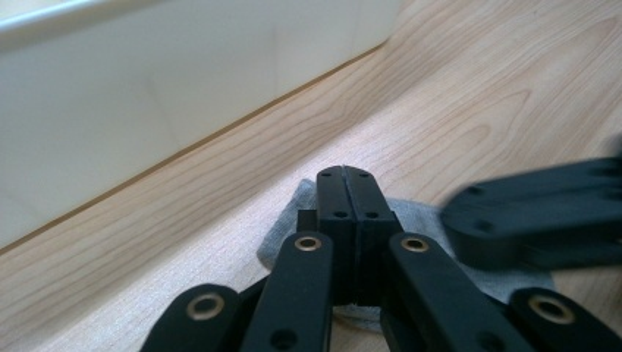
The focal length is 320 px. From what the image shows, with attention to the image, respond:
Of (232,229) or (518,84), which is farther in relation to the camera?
(518,84)

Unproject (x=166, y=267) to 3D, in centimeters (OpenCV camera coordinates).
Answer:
(-5.6, 3.5, 12.2)

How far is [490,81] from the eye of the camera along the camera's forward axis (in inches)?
7.81

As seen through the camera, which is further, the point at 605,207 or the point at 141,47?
the point at 141,47

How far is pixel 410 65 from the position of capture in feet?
0.672

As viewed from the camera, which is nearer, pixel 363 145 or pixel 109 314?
pixel 109 314

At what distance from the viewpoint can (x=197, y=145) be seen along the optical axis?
155mm

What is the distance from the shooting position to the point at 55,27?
0.279 ft

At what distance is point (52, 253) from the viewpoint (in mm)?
123

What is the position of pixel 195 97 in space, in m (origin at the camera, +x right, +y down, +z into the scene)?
(-0.048, -0.033, 0.133)

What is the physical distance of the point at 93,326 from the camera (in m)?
0.109

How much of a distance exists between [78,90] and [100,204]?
2.23 inches

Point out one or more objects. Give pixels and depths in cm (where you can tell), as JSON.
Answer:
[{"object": "small grey cloth", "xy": [294, 220]}, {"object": "wooden table", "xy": [455, 96], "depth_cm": 18.9}]

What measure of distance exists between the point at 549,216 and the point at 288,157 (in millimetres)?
107

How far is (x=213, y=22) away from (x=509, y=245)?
0.118 m

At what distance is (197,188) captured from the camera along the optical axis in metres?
0.144

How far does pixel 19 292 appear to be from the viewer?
0.375 ft

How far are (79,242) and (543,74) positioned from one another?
27.3 cm
